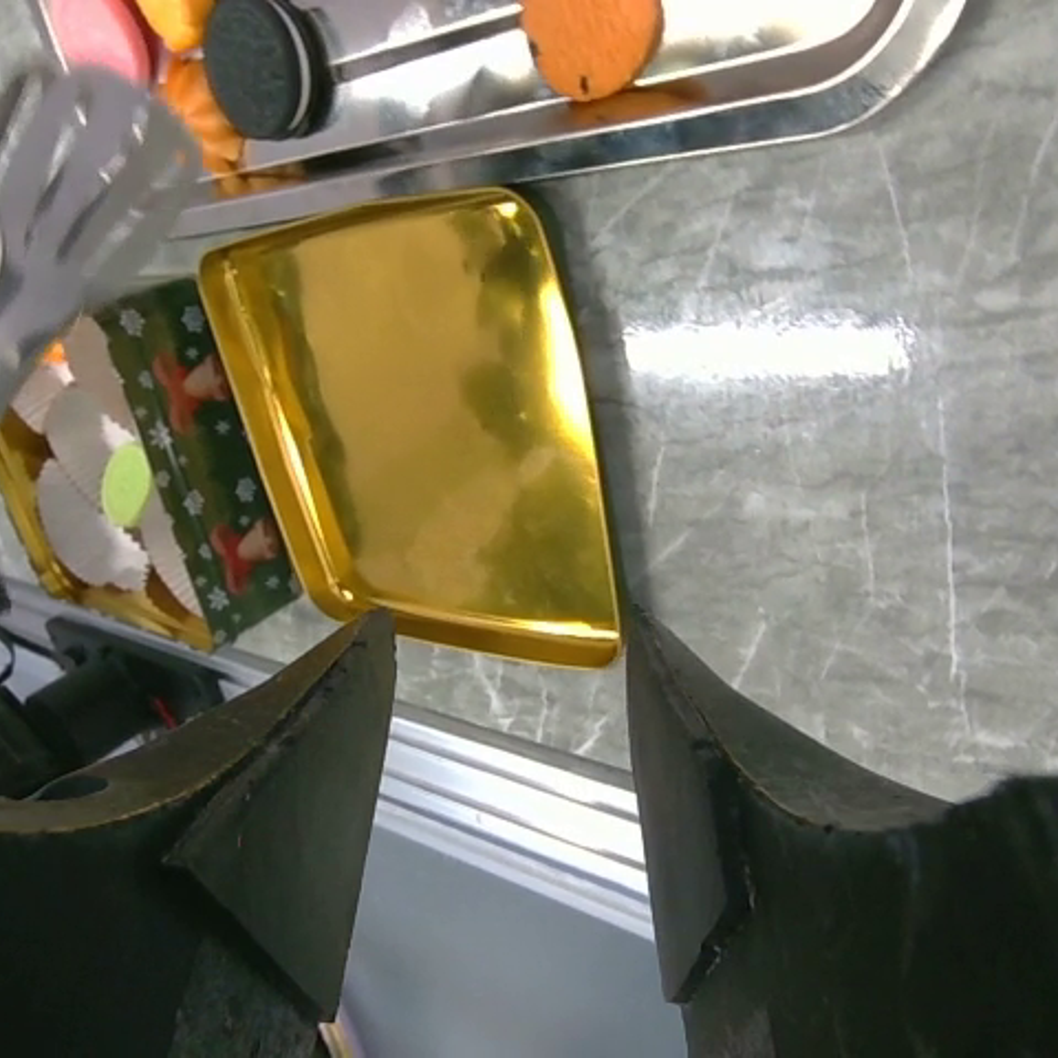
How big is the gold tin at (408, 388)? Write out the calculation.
True span ≈ 17.9 cm
Opposite edges: (359, 208), (480, 648)
Apparent span = √((480 − 359)² + (648 − 208)²) = 456 px
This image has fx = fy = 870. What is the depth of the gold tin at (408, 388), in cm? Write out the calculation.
Distance = focal length × true span ÷ apparent span = 870 × 17.9 ÷ 456 = 34.2 cm
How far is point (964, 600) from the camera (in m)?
0.25
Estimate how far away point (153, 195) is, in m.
0.23
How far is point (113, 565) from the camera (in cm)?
48.7
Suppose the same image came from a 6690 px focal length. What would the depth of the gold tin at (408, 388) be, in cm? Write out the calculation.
Distance = focal length × true span ÷ apparent span = 6690 × 17.9 ÷ 456 = 262.6 cm
